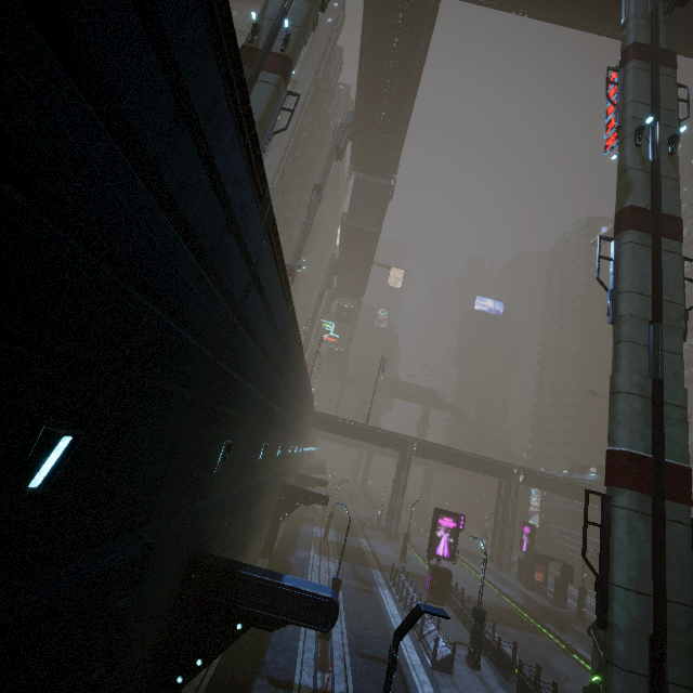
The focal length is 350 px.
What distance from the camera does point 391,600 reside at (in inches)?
888

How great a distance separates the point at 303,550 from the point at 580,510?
138 feet

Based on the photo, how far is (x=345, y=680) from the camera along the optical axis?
13328 millimetres

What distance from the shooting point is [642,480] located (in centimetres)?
1002

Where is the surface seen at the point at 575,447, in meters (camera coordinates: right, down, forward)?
(48.79, 21.57, 73.81)

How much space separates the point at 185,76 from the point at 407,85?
120 ft

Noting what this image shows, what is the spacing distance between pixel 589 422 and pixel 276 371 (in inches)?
3425

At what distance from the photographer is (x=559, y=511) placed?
52875 millimetres

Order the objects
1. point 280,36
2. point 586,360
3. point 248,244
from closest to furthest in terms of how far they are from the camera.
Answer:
point 248,244
point 280,36
point 586,360

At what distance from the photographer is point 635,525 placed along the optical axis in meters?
9.68

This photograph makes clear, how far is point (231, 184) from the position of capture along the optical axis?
17.0 feet

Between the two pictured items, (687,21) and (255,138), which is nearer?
(255,138)

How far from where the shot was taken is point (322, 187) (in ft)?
109

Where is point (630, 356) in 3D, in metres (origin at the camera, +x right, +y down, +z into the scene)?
(9.17, 0.33, 11.18)

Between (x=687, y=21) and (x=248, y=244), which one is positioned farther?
(x=687, y=21)

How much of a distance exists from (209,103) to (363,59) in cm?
3648

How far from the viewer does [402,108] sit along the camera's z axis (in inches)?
1357

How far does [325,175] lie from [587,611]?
1913 inches

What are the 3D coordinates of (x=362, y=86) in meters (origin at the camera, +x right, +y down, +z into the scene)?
(1.53, -25.34, 33.72)

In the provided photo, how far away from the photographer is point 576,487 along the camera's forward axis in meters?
43.1

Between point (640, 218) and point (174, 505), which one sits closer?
point (174, 505)

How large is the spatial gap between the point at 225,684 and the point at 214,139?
15687 millimetres

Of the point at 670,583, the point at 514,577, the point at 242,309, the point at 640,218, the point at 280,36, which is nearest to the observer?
the point at 242,309
